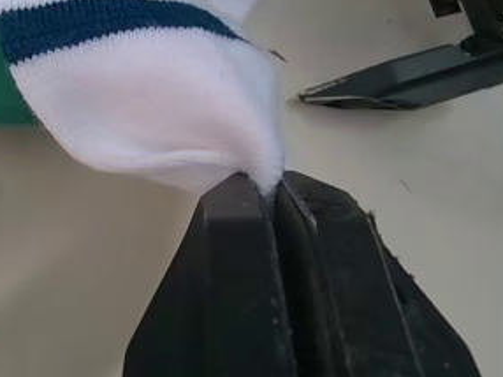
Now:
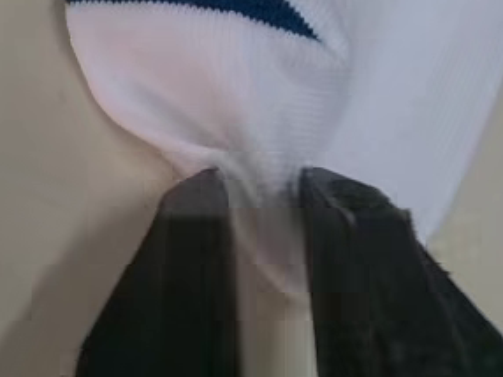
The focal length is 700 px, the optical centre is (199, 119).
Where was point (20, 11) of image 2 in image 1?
[171, 225]
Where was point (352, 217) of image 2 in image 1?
on the gripper
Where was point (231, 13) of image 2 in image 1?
moved
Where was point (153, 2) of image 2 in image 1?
moved
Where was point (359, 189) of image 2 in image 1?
on the gripper
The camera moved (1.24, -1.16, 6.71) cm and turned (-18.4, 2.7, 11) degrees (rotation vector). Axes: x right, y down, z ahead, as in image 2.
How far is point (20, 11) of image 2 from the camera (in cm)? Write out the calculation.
In image 1: (171, 225)
Lens distortion: small
With the camera's turn undone = (171, 225) rotated by (18.4, -2.7, -11) degrees = (137, 6)
Shift in x = 137 - 20 = 117 px
Pixels from centre = 137 - 199 = -62 px
Depth = (focal length * move right - pixels from centre * move ahead) / shift = (700 * 1.24 - (-62) * 6.71) / 117 = (868 - (-416.02)) / 117 = 1284.02 / 117 = 11.0 cm
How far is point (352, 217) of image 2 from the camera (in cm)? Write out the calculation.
In image 1: it moves with the camera, so can't triangulate
Depth by eye: about 7.8 cm
